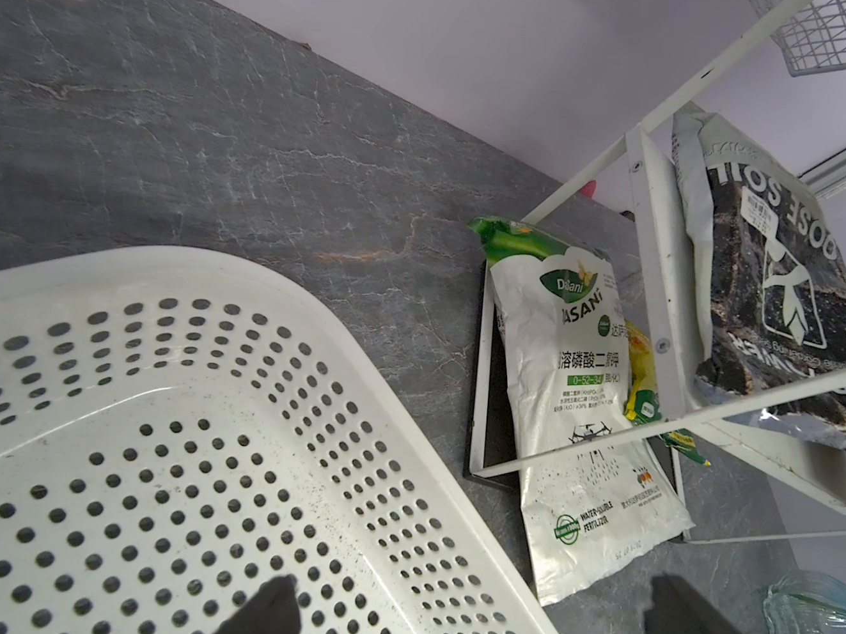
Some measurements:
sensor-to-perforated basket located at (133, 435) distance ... 20.8 centimetres
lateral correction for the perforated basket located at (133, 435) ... left
